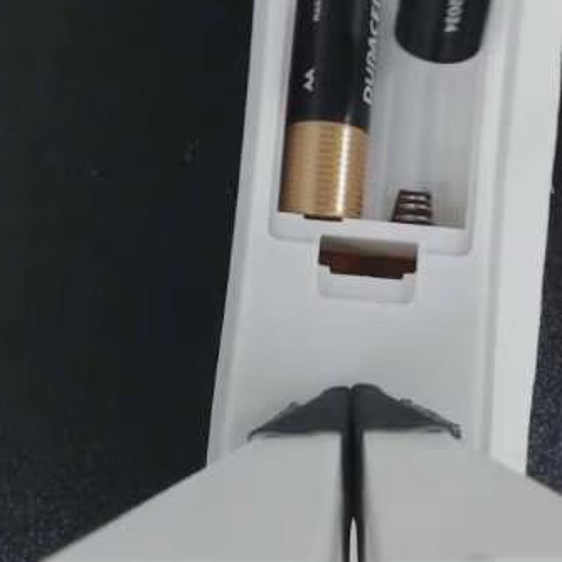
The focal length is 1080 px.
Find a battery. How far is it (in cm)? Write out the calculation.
Position in the image: (339, 2)
Opposite edges: (290, 86), (373, 93)
Apparent size = √((373 - 290)² + (93 - 86)²) = 83 px
Real size ≈ 1.4 cm
Distance = focal length · real size / apparent size = 1080 · 1.4 / 83 = 18.2 cm
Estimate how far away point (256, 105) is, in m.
0.177
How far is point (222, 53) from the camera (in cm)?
20.0
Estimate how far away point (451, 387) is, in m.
0.174
